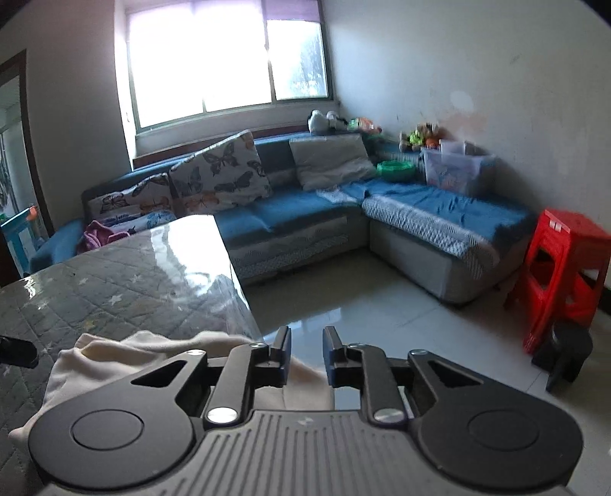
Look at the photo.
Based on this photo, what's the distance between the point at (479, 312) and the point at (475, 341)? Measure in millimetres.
about 192mm
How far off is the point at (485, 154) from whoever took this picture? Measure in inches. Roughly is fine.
about 53in
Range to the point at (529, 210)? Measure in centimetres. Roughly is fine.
about 116cm
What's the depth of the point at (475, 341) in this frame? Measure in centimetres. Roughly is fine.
about 97cm
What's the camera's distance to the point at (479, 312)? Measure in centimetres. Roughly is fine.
about 110cm
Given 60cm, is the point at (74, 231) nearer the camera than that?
no
